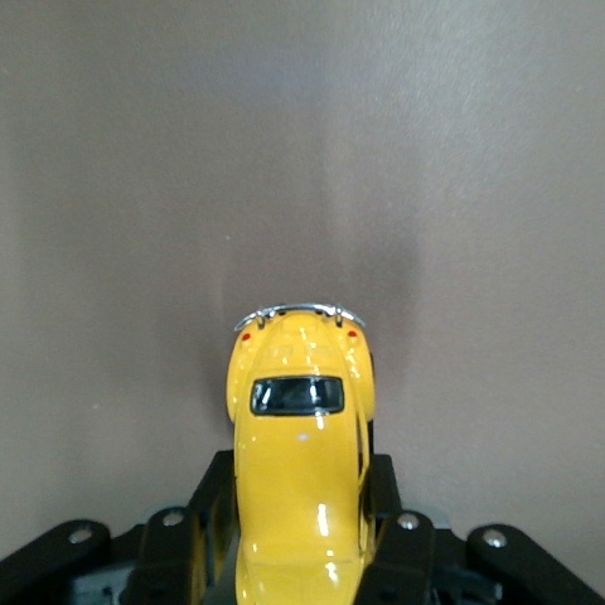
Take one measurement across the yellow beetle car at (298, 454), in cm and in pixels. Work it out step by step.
Physical size ≈ 3.8 cm
Edges: (235, 454), (369, 454)
Size in the image = 369 - 235 = 134 px
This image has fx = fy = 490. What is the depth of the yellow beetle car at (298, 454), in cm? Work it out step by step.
Depth = focal length × physical size / size in the image = 490 × 3.8 / 134 = 13.9 cm
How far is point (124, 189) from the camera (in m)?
0.163
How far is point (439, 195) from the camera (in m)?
0.166
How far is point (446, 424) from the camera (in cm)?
17.5
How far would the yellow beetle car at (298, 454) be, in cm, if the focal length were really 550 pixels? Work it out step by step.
Depth = focal length × physical size / size in the image = 550 × 3.8 / 134 = 15.6 cm
